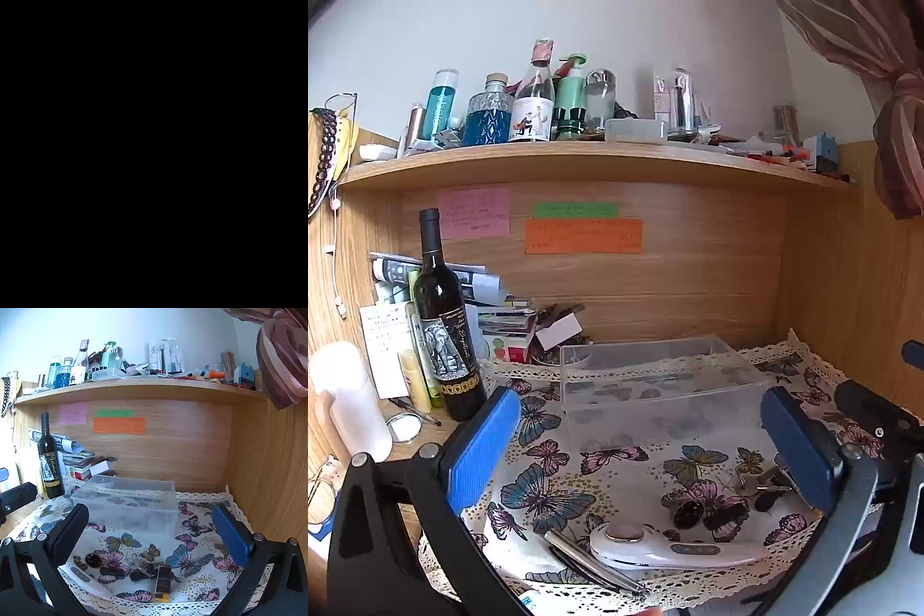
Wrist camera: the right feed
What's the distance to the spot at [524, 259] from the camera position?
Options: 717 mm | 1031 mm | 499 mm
499 mm
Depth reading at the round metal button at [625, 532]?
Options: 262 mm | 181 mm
181 mm
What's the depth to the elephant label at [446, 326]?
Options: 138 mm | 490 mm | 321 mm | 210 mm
321 mm
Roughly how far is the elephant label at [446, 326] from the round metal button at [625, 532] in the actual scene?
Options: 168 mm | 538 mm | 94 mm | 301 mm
301 mm
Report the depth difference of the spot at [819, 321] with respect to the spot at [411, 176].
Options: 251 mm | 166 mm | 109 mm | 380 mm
166 mm
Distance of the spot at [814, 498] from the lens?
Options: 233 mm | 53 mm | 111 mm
53 mm
